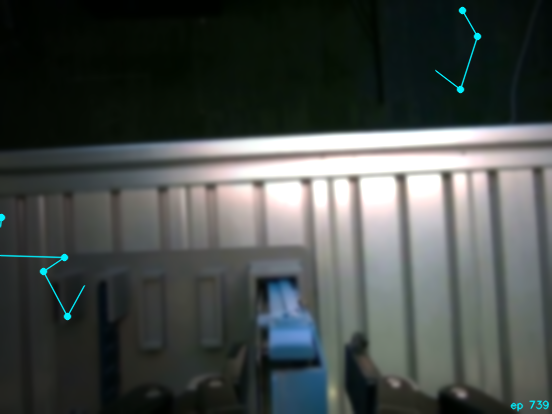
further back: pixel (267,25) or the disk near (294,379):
Pixel (267,25).
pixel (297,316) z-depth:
15.9 centimeters.
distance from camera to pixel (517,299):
28.6 centimeters.
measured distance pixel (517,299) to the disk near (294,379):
25.6 centimeters.
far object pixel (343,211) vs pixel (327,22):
Pixel (327,22).
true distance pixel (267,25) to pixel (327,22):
19.7 centimeters.
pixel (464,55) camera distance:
114.8 centimeters.
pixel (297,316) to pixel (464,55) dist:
131.0 centimeters.
